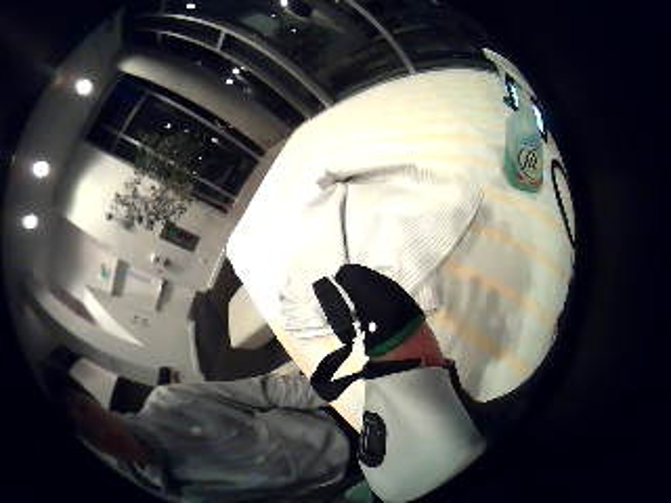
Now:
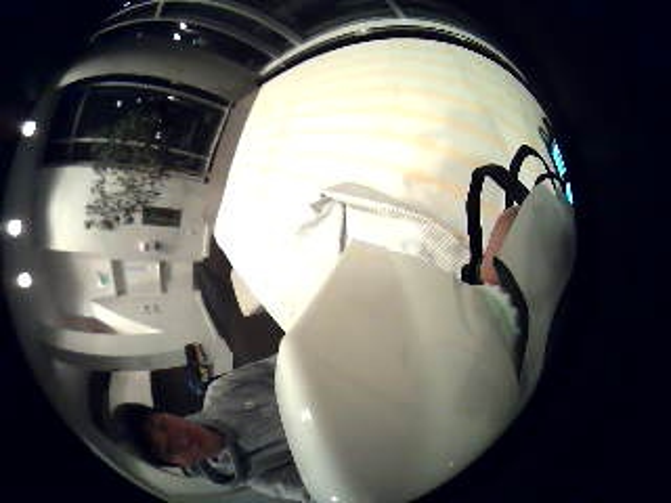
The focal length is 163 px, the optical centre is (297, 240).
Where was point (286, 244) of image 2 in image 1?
[292, 231]
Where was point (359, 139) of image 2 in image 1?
[361, 146]
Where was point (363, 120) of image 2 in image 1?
[365, 135]
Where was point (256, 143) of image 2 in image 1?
[282, 169]
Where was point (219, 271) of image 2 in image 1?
[218, 305]
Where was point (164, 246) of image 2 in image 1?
[173, 265]
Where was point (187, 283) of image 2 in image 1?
[184, 311]
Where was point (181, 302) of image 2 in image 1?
[171, 327]
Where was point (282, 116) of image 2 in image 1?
[306, 147]
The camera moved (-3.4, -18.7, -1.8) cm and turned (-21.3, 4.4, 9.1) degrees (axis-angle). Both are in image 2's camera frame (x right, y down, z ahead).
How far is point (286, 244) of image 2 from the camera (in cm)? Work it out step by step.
In image 1: (292, 231)
Lens distortion: small
Corrected for the turn = (292, 231) rotated by (21.3, -4.4, -9.1) degrees = (272, 168)
Shift in y = 168 − 244 = -76 px
Pixels from centre = 168 − 240 = -72 px
Depth = (focal length × move down − pixels from centre × move ahead) ÷ shift = (163 × (-18.7) − (-72) × (-1.8)) ÷ (-76) = (-3048.1 − 129.6) ÷ (-76) = -3177.7 ÷ (-76) = 41.8 cm
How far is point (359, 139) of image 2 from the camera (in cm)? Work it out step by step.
In image 1: (361, 146)
Lens distortion: too large to triangulate
Depth ≈ 28.8 cm
